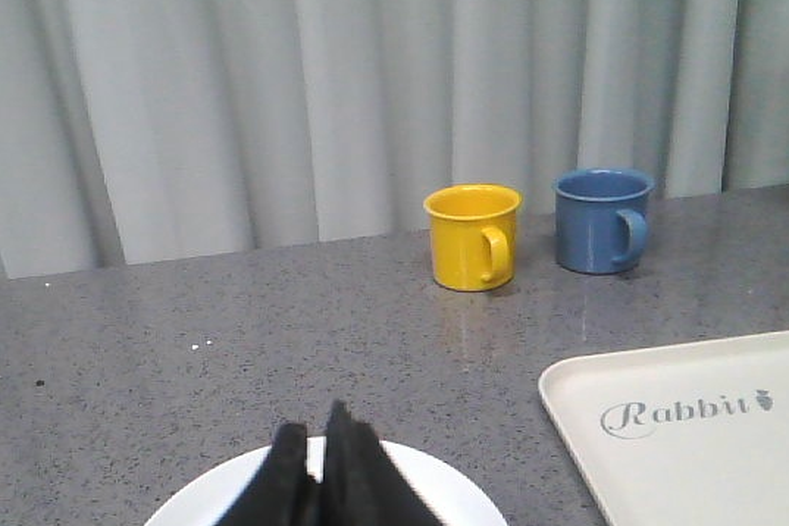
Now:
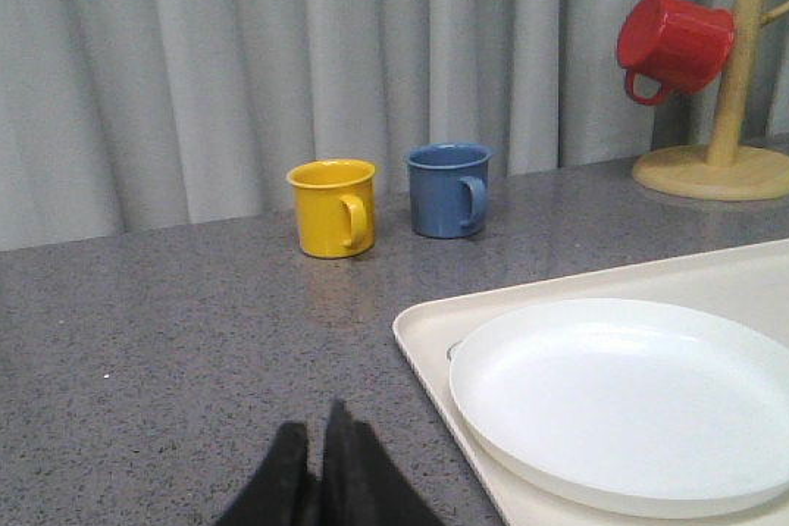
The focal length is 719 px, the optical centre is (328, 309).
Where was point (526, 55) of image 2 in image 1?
[695, 68]
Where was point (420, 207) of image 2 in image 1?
[568, 240]
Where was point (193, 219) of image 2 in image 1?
[323, 237]
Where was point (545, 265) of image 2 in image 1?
[712, 315]
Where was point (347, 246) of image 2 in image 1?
[485, 280]
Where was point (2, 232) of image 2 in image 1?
[139, 244]
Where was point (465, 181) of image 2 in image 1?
[621, 215]
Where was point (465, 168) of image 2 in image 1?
[622, 201]
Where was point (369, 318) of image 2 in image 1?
[510, 367]
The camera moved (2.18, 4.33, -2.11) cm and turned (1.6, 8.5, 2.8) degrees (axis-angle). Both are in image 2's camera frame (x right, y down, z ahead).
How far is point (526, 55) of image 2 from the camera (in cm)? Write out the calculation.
Same point in image 1: (695, 68)
Lens distortion: small
Corrected for the turn = (695, 68) rotated by (-1.6, -8.5, -2.8) degrees = (556, 90)
Parallax in y = 90 − 55 = 35 px
Pixels from centre = 90 − 309 = -219 px
Depth = (focal length × move down − pixels from centre × move ahead) / parallax = (719 × 4.33 − (-219) × (-2.11)) / 35 = (3113.27 − 462.09) / 35 = 2651.18 / 35 = 75.7 cm
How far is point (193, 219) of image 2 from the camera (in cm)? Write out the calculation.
Same point in image 1: (323, 237)
Lens distortion: small
Corrected for the turn = (323, 237) rotated by (-1.6, -8.5, -2.8) degrees = (213, 259)
Parallax in y = 259 − 219 = 40 px
Pixels from centre = 259 − 309 = -50 px
Depth = (focal length × move down − pixels from centre × move ahead) / parallax = (719 × 4.33 − (-50) × (-2.11)) / 40 = (3113.27 − 105.5) / 40 = 3007.77 / 40 = 75.2 cm
